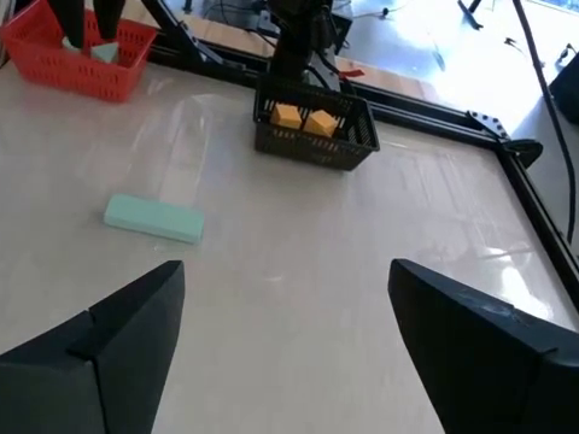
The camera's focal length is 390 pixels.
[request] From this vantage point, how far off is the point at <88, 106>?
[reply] 45.1 cm
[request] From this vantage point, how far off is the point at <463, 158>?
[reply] 61.9 cm
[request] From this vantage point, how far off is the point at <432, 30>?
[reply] 345.3 cm
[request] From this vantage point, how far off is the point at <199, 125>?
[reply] 48.7 cm
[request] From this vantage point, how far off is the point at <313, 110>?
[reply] 53.6 cm
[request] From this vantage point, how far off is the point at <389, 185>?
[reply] 52.1 cm
